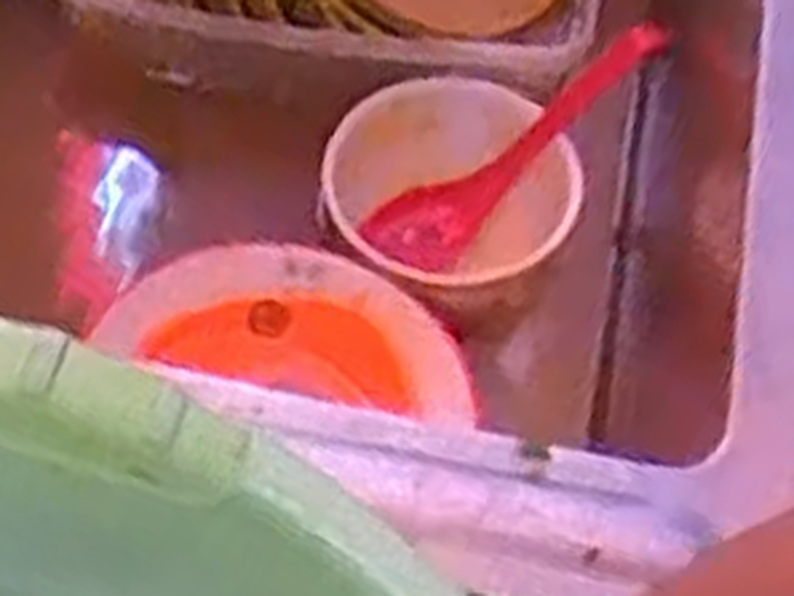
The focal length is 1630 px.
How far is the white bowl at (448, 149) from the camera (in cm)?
74.6
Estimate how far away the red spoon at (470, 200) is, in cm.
74.0
